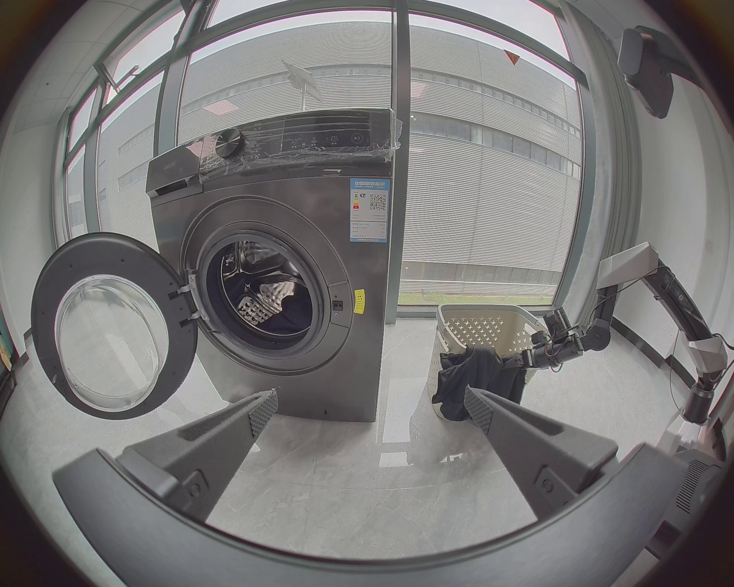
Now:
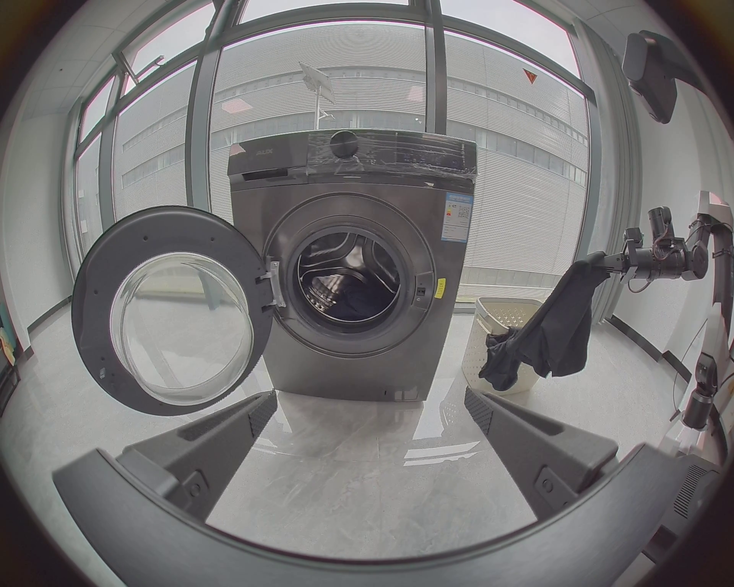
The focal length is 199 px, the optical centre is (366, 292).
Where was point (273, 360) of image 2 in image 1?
[213, 372]
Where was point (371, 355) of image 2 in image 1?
[298, 373]
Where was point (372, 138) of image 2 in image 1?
[258, 129]
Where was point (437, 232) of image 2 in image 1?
[344, 232]
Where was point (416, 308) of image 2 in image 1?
[337, 324]
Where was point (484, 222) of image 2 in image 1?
[462, 217]
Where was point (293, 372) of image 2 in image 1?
[235, 384]
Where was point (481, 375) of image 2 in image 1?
[434, 401]
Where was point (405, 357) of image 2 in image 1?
[337, 378]
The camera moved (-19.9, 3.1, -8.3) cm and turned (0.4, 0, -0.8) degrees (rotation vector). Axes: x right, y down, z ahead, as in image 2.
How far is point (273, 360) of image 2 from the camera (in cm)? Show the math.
Same point in image 1: (213, 372)
Lens distortion: too large to triangulate
Estimated depth ≈ 61.4 cm
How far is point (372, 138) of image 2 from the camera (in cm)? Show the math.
Same point in image 1: (258, 129)
Lens distortion: too large to triangulate
Estimated depth ≈ 35.0 cm
